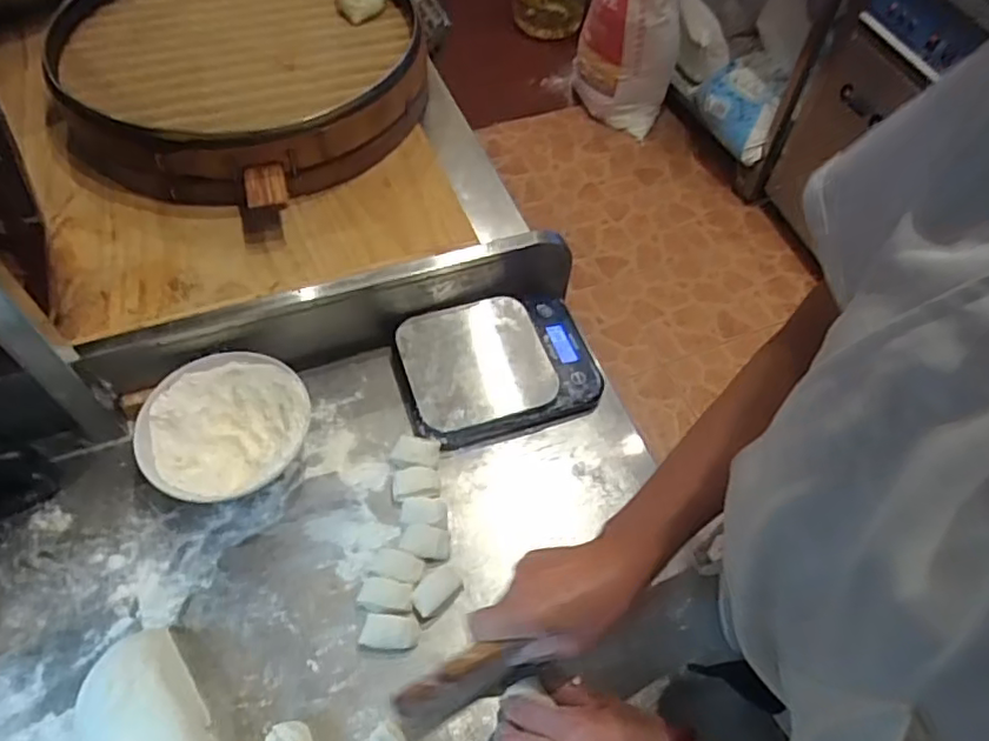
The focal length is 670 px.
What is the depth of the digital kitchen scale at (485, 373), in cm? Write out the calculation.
Endpoints: (402, 400), (588, 347)
Real size ≈ 20.8 cm
Size in pixels = √((588 - 402)² + (400 - 347)²) = 193 px
Depth = focal length × real size / size in pixels = 670 × 20.8 / 193 = 72.2 cm
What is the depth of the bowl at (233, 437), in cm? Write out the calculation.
Endpoints: (133, 426), (309, 424)
Real size ≈ 17.0 cm
Size in pixels = √((309 - 133)² + (426 - 424)²) = 176 px
Depth = focal length × real size / size in pixels = 670 × 17.0 / 176 = 64.7 cm
